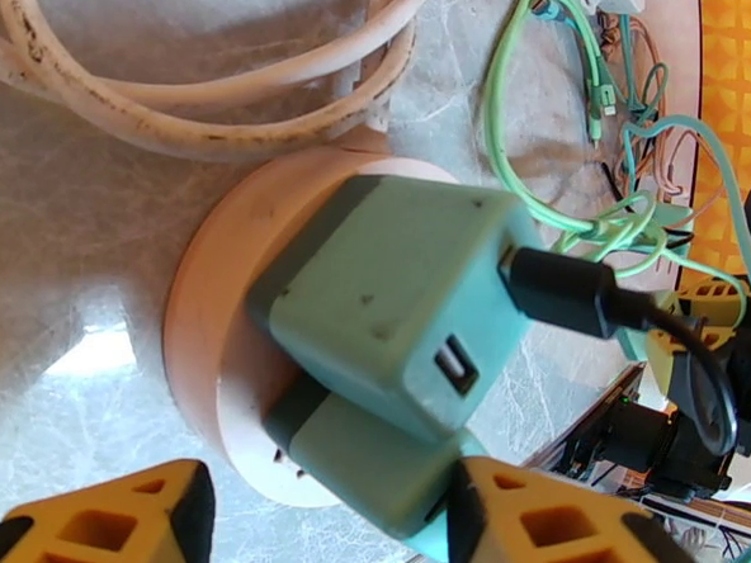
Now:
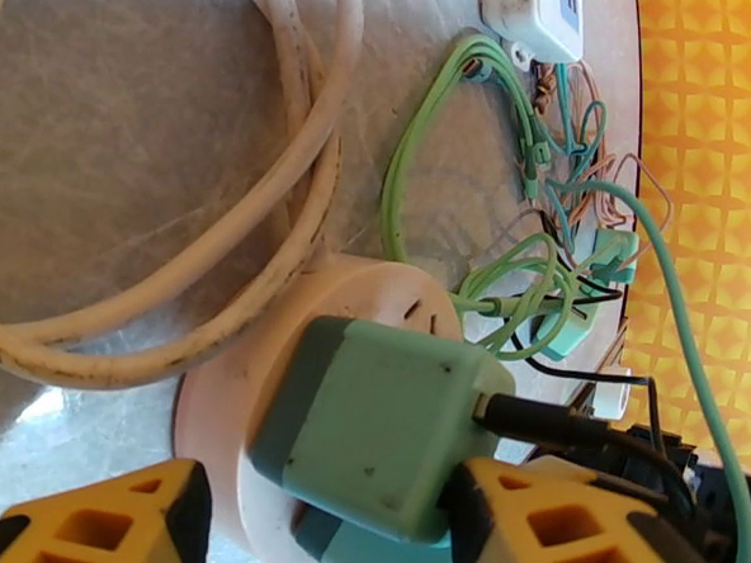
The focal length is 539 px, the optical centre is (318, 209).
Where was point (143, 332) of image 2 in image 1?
hidden
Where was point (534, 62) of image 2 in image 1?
[600, 10]
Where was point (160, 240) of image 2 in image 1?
[261, 57]
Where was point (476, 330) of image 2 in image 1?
hidden
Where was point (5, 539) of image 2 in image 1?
on the gripper
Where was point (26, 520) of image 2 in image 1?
on the gripper
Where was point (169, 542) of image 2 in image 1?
on the gripper
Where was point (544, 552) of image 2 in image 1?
on the gripper
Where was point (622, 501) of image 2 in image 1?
on the gripper
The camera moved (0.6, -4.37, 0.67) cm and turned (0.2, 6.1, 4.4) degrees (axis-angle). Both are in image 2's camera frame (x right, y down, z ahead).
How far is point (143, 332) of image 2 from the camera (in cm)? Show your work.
Match in image 1: hidden, so can't triangulate
Depth ≈ 12.2 cm
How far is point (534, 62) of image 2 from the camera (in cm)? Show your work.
Match in image 1: (600, 10)
Lens distortion: too large to triangulate
Depth ≈ 27.3 cm
